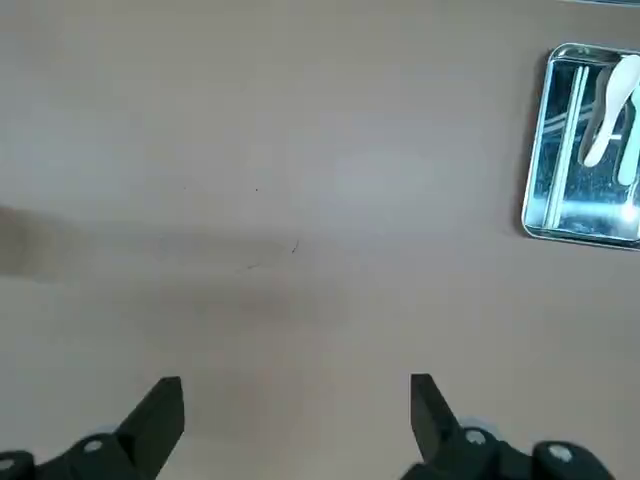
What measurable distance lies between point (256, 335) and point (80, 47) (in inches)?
18.85

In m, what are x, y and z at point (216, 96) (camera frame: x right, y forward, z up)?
(-0.148, 0.545, 0.205)

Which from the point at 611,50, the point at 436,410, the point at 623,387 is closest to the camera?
the point at 436,410

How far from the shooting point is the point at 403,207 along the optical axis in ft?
1.828

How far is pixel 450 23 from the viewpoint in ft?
1.761

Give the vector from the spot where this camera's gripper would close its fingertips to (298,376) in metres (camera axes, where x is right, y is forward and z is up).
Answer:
(-0.025, 0.420, -0.146)

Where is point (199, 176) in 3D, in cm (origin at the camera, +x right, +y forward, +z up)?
(-17.4, 55.4, 9.4)

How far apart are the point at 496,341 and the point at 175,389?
53.4cm

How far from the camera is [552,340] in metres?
0.572

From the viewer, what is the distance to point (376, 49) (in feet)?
1.771

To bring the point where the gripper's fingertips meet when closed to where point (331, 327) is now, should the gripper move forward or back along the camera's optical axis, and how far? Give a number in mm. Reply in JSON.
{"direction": "forward", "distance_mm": 415}

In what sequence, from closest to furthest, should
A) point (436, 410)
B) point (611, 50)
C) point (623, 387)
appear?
1. point (436, 410)
2. point (611, 50)
3. point (623, 387)

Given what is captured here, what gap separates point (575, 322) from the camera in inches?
22.42

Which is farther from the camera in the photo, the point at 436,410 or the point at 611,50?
the point at 611,50

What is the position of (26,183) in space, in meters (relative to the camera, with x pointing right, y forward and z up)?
(-0.425, 0.554, 0.084)

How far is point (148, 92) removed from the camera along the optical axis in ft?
1.787

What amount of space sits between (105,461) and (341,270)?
0.482m

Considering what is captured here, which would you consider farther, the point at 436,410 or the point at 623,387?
the point at 623,387

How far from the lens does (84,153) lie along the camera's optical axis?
55.1 centimetres

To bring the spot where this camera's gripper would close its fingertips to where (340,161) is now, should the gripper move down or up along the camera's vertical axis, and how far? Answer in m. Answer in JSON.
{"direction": "up", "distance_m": 0.169}

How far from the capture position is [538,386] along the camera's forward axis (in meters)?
0.577

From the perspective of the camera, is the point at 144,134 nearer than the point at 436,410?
No

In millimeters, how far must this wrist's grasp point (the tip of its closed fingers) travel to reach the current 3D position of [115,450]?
74

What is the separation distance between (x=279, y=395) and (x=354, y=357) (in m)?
0.126

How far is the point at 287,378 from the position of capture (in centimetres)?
57.6

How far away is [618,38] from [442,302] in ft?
1.454

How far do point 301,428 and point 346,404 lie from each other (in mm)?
78
